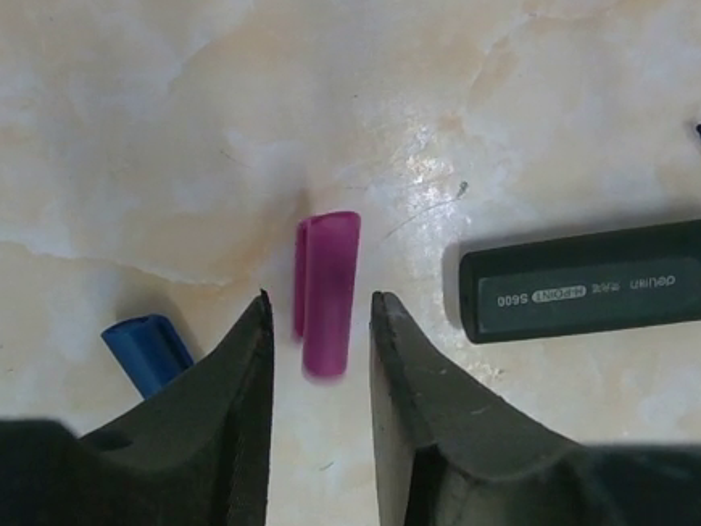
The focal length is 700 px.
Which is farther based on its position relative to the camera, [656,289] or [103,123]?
[656,289]

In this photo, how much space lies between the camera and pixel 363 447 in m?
0.191

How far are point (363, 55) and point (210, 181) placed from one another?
0.048 meters

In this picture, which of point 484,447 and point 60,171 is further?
point 60,171

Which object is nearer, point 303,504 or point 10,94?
point 10,94

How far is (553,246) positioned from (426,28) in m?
0.063

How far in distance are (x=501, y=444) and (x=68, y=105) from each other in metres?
0.124

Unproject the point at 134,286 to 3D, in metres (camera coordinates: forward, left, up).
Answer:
(0.166, 0.052, -0.006)

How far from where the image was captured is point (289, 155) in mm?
167

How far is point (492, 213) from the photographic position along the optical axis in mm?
182

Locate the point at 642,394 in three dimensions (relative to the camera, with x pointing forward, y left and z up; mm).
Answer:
(207, -84, -38)

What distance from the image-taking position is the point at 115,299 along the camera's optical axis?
6.54 inches

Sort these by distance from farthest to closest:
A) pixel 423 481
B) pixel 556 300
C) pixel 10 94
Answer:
pixel 556 300 > pixel 10 94 > pixel 423 481

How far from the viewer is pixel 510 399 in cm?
19.7

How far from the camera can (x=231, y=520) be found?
81 mm

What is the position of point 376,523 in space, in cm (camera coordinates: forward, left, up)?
(19.7, -0.7, -7.2)

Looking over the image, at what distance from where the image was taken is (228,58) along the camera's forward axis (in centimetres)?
15.8

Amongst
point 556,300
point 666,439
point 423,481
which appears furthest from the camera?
point 666,439

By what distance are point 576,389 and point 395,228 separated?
0.073 metres

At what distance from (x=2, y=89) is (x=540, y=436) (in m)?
0.134

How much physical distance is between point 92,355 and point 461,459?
4.88 inches

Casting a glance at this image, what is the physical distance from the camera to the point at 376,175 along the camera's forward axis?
0.567 ft

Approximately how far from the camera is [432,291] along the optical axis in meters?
0.184
